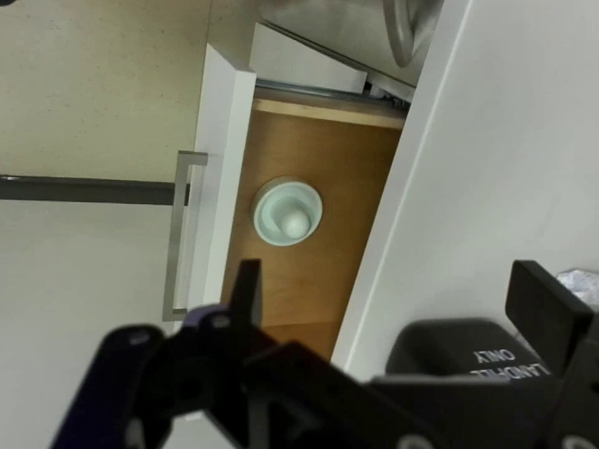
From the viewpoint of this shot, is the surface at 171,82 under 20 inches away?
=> No
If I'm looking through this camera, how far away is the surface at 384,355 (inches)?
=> 25
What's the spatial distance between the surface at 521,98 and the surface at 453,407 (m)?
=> 0.50
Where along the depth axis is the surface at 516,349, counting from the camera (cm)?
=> 61
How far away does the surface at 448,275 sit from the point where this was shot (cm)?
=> 61
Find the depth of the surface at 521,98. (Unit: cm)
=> 51
